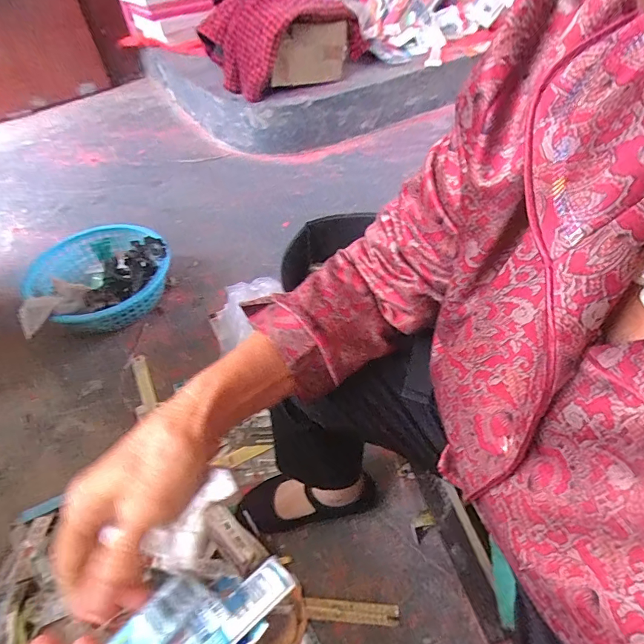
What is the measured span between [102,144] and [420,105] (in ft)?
4.17

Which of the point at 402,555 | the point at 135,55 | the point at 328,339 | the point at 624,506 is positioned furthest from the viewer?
the point at 135,55

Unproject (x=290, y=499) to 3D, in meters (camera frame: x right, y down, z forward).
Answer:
(-0.051, 0.285, 0.654)

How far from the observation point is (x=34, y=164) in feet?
4.80

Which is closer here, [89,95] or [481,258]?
[481,258]

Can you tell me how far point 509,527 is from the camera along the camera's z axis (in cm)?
23.5

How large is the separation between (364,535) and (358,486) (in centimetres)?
11.5

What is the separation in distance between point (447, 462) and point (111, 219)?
1.37 meters

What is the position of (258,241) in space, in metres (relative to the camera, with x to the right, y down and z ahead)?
(-0.183, -0.229, 1.161)

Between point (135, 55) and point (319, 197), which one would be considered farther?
point (135, 55)

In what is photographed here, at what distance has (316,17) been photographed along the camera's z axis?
1459 mm

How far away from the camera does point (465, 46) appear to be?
68.06 inches

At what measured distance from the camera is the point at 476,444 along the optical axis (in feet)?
0.85

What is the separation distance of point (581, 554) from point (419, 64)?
1886mm

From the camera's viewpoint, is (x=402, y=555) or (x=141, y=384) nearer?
(x=402, y=555)

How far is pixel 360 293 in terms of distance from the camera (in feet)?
1.07

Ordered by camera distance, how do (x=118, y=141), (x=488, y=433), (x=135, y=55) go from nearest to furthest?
(x=488, y=433) < (x=118, y=141) < (x=135, y=55)

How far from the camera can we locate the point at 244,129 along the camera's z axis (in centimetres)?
149.1

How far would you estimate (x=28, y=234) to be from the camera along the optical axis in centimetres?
120.2

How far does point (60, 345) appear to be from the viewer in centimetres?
90.3

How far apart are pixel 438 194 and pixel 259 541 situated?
1.920 ft

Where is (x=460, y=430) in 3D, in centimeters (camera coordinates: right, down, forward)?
(9.2, 7.3, 27.1)

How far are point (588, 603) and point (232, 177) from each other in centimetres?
142.1
